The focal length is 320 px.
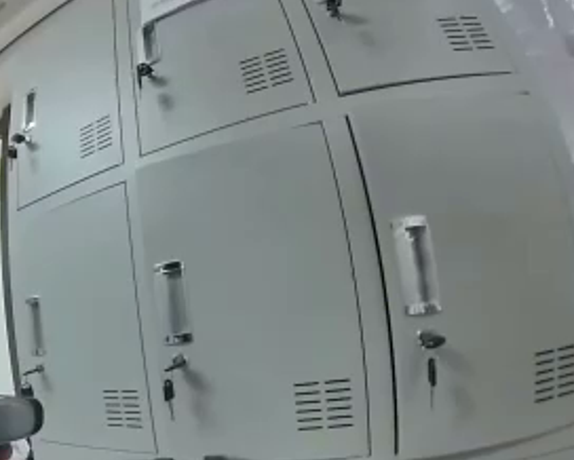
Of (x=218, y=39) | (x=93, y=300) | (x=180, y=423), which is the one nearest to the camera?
(x=180, y=423)

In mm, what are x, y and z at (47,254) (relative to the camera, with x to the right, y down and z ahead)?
(-399, 25, 440)

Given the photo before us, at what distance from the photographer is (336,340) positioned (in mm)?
364

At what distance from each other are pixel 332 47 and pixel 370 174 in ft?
0.64

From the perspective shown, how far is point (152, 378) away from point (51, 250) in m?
0.29

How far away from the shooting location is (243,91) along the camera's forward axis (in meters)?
0.45

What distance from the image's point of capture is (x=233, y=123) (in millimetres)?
442

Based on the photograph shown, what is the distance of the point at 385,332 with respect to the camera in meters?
0.36

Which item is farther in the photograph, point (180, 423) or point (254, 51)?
point (254, 51)

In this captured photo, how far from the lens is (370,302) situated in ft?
1.22

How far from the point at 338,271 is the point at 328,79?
25.5 centimetres

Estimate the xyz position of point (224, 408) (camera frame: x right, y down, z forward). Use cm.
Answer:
(-6.8, 21.9, 34.9)

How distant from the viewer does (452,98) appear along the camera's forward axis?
0.41 meters

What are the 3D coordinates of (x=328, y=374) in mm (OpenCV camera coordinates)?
(54, 164, 356)

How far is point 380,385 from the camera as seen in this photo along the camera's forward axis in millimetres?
351

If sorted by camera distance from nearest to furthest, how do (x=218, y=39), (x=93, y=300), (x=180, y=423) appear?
(x=180, y=423), (x=93, y=300), (x=218, y=39)

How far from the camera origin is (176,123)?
0.46 m

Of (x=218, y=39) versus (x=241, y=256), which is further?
(x=218, y=39)

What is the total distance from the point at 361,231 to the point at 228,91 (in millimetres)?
265

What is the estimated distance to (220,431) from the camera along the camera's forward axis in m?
0.34

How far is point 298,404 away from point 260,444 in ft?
0.23

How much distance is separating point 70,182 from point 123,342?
293 mm

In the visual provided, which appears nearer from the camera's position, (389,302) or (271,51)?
(389,302)
